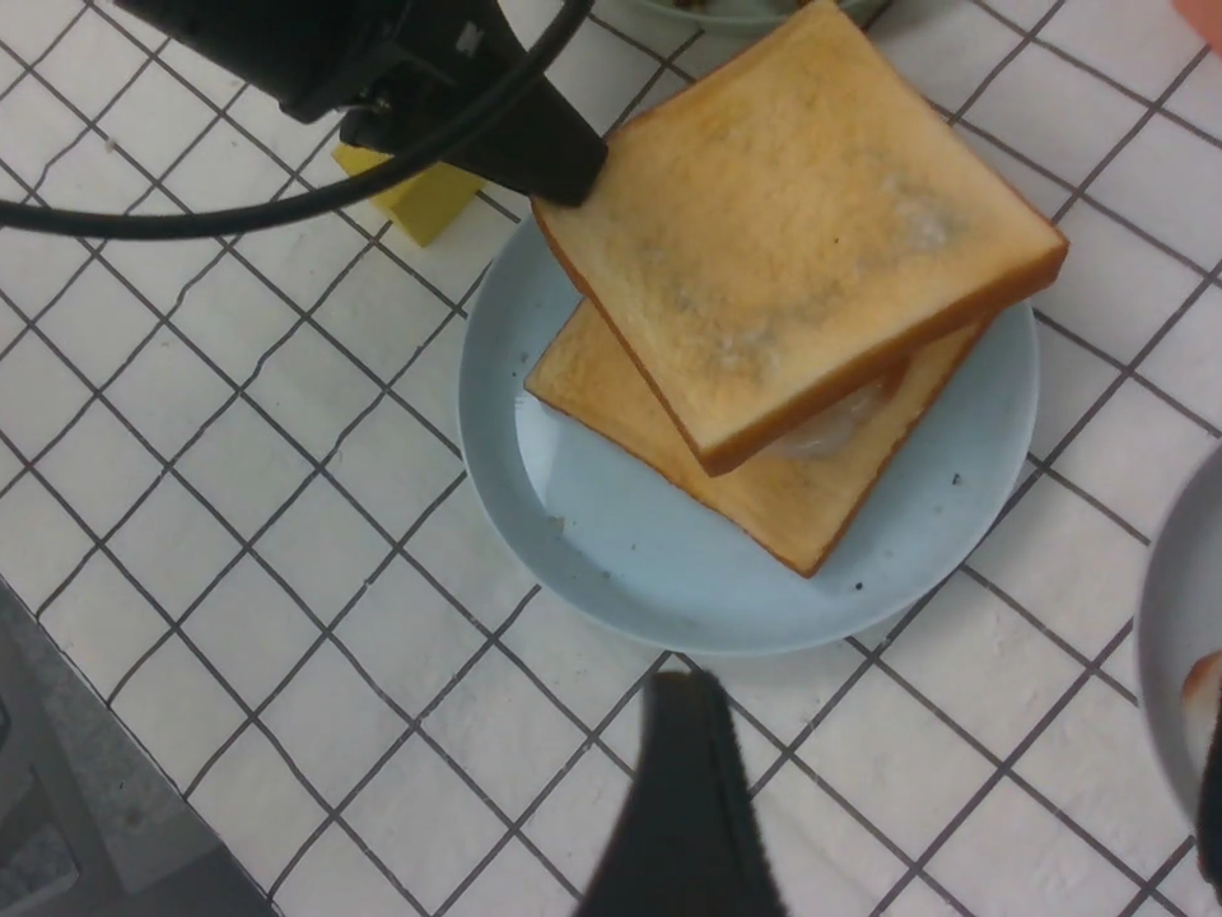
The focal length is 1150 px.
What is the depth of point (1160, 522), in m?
0.333
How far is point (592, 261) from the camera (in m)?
0.371
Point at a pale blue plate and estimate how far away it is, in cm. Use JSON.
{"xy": [638, 555], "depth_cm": 39.2}
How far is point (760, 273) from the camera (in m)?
0.352
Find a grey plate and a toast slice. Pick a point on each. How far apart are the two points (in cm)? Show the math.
Grey plate: at (1221, 581), depth ≈ 33.7 cm
Toast slice: at (796, 233), depth ≈ 35.1 cm
Difference across the image ≈ 15.8 cm
Depth difference = 35.1 - 33.7 = 1.4 cm
Distance = sqrt(difference across the image^2 + depth difference^2) = sqrt(15.8^2 + 1.4^2) = 15.9 cm
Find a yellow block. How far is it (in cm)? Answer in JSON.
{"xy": [423, 201], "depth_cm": 43.0}
